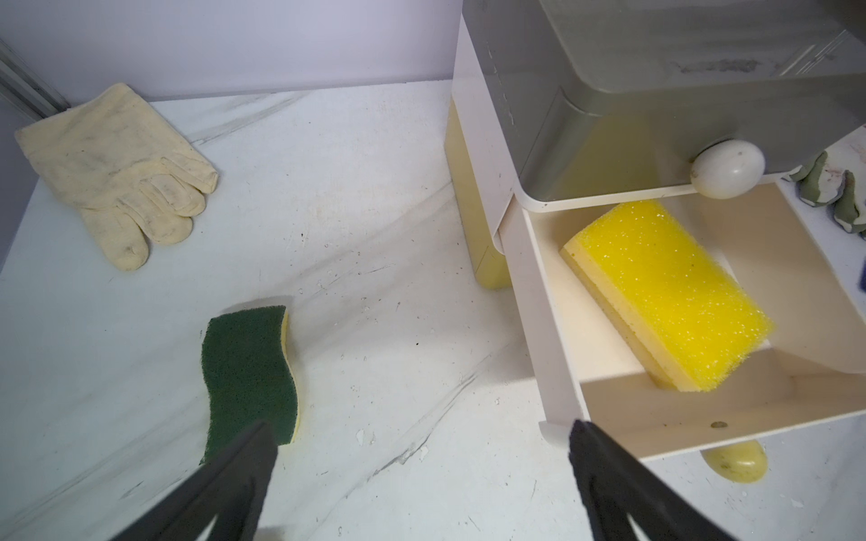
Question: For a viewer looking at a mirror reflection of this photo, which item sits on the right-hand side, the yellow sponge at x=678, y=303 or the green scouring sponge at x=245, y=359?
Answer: the green scouring sponge

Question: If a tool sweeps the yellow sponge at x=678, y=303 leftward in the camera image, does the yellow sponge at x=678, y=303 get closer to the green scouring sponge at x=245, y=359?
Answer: yes

